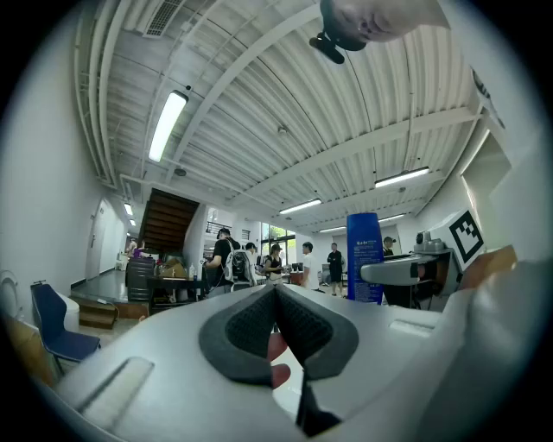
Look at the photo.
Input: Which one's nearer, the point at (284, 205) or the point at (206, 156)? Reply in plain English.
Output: That would be the point at (206, 156).
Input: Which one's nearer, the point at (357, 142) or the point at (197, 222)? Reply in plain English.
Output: That would be the point at (357, 142).
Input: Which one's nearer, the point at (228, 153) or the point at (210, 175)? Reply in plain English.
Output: That would be the point at (228, 153).
